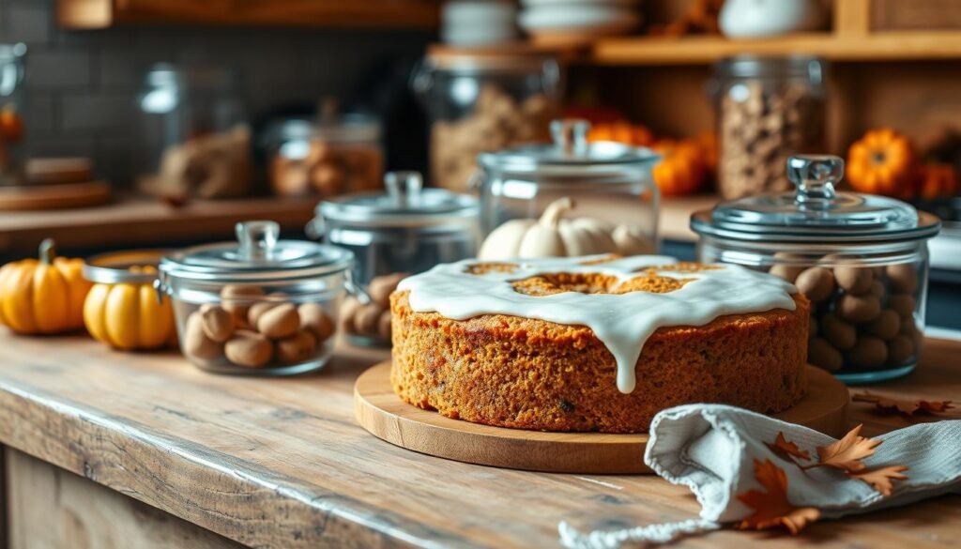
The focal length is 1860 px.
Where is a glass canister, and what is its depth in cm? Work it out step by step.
Pixel: (835, 266)
Edge pixels: (755, 196), (922, 341)
Apparent span = sqrt((922 - 755)**2 + (341 - 196)**2) = 221 px
Physical span ~ 13.7 cm
Depth = focal length * physical span / apparent span = 1860 * 13.7 / 221 = 115.3 cm
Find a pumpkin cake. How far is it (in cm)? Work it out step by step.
Pixel: (596, 343)
Edge pixels: (394, 343), (806, 340)
Apparent span = sqrt((806 - 394)**2 + (343 - 340)**2) = 412 px
Physical span ~ 22.7 cm
Depth = focal length * physical span / apparent span = 1860 * 22.7 / 412 = 102.5 cm
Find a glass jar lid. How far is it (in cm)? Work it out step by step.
Pixel: (816, 210)
Edge pixels: (694, 212), (938, 221)
Apparent span = sqrt((938 - 694)**2 + (221 - 212)**2) = 244 px
Physical span ~ 15.1 cm
Depth = focal length * physical span / apparent span = 1860 * 15.1 / 244 = 115.1 cm
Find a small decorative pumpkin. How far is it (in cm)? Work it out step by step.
Pixel: (562, 236)
Edge pixels: (481, 244), (647, 238)
Apparent span = sqrt((647 - 481)**2 + (244 - 238)**2) = 166 px
Physical span ~ 11.1 cm
Depth = focal length * physical span / apparent span = 1860 * 11.1 / 166 = 124.4 cm
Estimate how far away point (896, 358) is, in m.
1.161
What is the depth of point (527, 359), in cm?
101.1
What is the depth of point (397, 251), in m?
1.288
